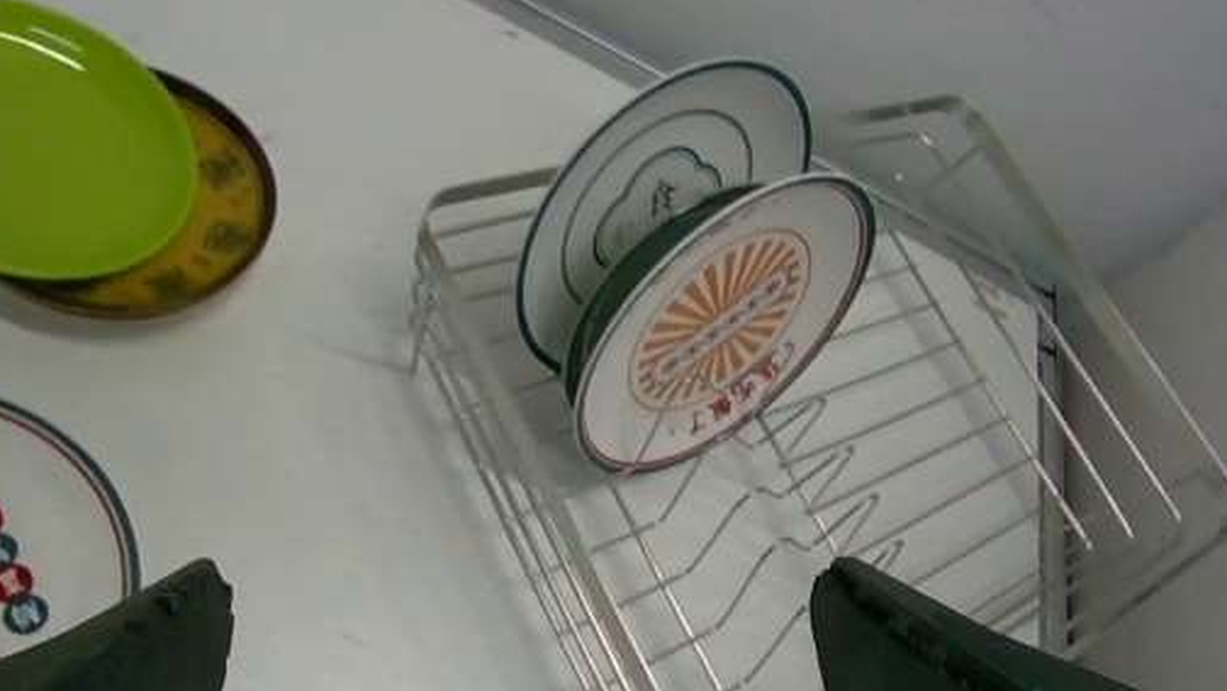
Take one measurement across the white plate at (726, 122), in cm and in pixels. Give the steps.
Real span: about 16.0 cm
Opposite edges: (516, 298), (787, 79)
Apparent span = sqrt((787 - 516)^2 + (298 - 79)^2) = 348 px
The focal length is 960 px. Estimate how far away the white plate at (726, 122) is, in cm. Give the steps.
Distance = focal length * real span / apparent span = 960 * 16.0 / 348 = 44.1 cm
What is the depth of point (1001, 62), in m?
0.631
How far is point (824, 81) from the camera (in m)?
0.672
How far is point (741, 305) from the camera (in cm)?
46.0
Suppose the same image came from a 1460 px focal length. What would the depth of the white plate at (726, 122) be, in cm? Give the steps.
Distance = focal length * real span / apparent span = 1460 * 16.0 / 348 = 67.1 cm
